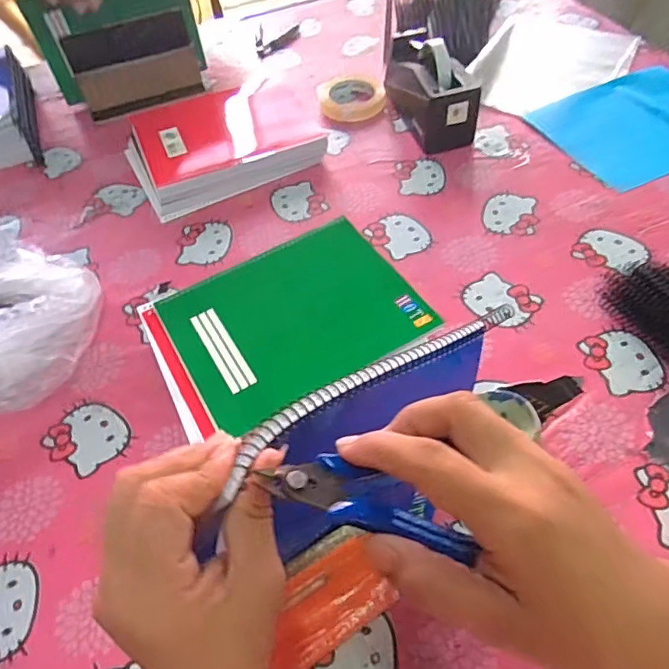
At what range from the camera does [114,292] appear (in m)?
0.68

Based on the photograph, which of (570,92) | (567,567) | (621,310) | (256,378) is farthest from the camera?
(570,92)

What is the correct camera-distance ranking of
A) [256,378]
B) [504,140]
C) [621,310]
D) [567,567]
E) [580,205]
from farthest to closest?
[504,140], [580,205], [621,310], [256,378], [567,567]

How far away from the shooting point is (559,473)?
0.696 ft

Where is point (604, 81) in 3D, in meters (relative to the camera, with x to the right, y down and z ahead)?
(0.459, -0.431, 0.918)

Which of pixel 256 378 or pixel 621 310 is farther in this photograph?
pixel 621 310

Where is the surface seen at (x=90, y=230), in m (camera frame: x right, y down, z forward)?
(-0.343, -0.147, 0.760)

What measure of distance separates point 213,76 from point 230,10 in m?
0.88

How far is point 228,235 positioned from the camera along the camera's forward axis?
731mm

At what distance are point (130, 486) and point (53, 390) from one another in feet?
1.44

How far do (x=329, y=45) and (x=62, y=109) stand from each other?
1.669 feet

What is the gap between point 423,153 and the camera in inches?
32.00

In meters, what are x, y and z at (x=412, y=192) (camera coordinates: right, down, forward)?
(0.110, -0.200, 0.759)

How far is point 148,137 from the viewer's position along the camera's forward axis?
2.648 feet

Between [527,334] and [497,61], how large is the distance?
58.8 centimetres

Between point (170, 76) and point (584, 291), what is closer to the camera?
point (584, 291)

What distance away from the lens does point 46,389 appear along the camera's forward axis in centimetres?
57.6

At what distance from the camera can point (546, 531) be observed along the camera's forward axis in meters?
0.19

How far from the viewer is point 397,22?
108.2 cm

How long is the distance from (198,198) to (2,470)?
422 mm

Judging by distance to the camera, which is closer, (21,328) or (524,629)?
(524,629)

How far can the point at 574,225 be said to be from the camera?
27.65 inches

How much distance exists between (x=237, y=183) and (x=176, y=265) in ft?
0.54
